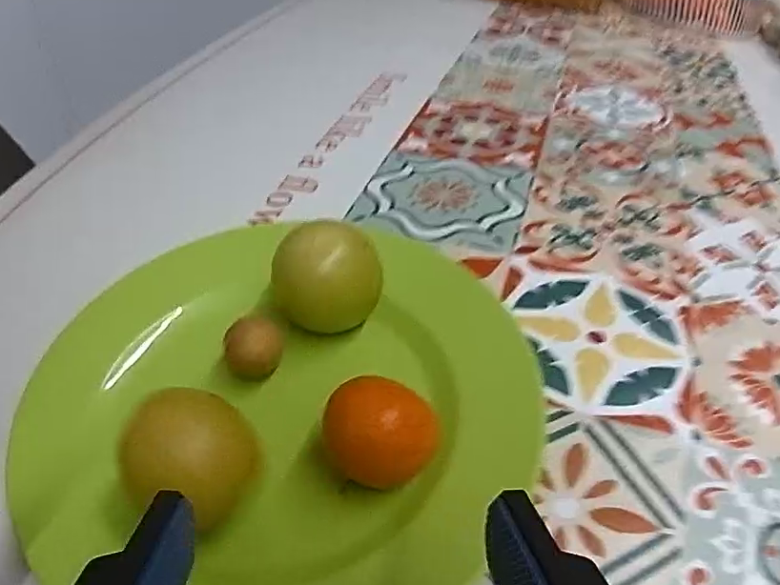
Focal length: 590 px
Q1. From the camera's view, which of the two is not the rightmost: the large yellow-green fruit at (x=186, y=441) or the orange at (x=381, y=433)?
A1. the large yellow-green fruit

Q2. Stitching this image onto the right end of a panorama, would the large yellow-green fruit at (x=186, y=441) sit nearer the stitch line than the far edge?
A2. yes

